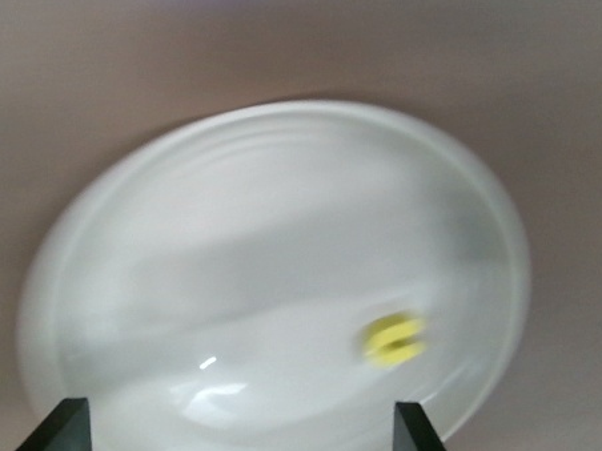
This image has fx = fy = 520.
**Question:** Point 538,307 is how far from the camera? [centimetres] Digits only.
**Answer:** 25.9

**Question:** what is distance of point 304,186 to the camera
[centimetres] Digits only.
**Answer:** 20.4

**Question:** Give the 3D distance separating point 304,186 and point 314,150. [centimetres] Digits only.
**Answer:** 1.6

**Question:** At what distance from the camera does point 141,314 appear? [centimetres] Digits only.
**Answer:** 21.3

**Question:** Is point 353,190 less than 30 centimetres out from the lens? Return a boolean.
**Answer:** true

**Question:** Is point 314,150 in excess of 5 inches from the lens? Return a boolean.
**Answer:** true

